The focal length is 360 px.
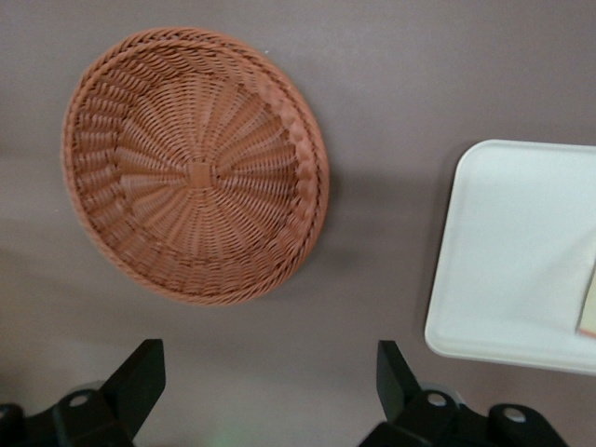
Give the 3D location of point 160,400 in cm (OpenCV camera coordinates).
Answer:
(-21.7, 26.7, 55.6)

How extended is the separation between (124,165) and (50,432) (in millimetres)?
382

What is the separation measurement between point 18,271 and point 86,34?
34.2 centimetres

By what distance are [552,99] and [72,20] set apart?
514mm

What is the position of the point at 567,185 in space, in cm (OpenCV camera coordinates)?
(28.3, -4.5, 38.0)

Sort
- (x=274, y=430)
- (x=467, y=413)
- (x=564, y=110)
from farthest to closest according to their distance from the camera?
(x=274, y=430)
(x=564, y=110)
(x=467, y=413)

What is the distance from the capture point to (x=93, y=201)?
1.357 feet

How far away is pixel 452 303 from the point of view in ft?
1.443

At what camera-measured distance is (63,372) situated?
0.564m

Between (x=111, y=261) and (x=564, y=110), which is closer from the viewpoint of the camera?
(x=564, y=110)

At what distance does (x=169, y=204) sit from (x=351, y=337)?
28.8 cm

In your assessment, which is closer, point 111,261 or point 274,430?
point 111,261

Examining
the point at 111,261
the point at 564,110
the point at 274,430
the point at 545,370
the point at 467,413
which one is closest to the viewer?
the point at 467,413

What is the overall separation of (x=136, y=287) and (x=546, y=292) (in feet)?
1.702

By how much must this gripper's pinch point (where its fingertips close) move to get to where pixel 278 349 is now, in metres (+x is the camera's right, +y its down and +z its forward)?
(-0.018, 0.115, 0.334)

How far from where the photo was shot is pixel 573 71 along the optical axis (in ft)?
1.145

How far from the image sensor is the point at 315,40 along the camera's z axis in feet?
1.211

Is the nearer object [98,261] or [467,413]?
[467,413]

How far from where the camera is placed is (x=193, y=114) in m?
0.396

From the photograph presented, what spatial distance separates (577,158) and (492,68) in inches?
5.11

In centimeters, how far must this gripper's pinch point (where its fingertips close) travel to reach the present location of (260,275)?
26.0

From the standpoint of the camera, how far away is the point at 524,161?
0.378 meters

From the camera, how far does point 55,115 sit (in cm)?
43.1

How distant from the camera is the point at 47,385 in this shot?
577 mm

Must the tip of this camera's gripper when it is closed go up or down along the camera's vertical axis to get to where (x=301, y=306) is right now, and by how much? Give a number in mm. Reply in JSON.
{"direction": "down", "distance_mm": 50}

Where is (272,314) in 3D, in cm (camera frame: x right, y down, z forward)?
(-3.7, 11.4, 48.0)

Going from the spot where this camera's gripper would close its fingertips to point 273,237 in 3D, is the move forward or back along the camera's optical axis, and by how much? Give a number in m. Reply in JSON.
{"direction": "forward", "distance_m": 0.264}
